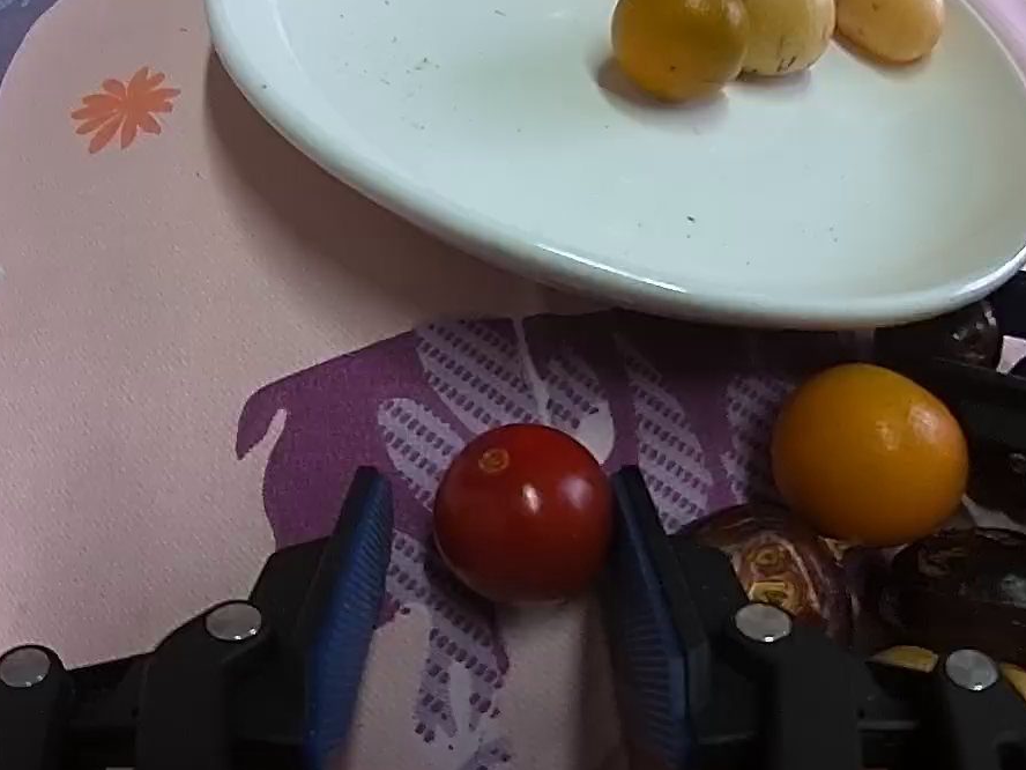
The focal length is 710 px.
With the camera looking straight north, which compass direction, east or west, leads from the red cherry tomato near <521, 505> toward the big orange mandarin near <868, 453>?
east
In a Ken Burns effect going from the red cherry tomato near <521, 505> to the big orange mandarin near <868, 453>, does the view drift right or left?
right
